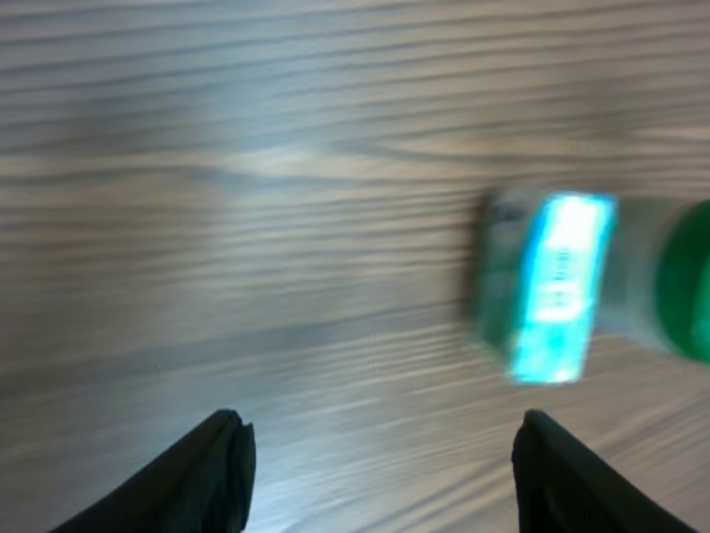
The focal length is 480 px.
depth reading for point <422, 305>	8.7 in
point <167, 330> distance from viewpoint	7.3 in
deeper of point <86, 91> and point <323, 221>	point <323, 221>
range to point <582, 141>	9.2 in
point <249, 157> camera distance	7.3 in
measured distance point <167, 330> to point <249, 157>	2.9 in
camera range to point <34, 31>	6.2 in
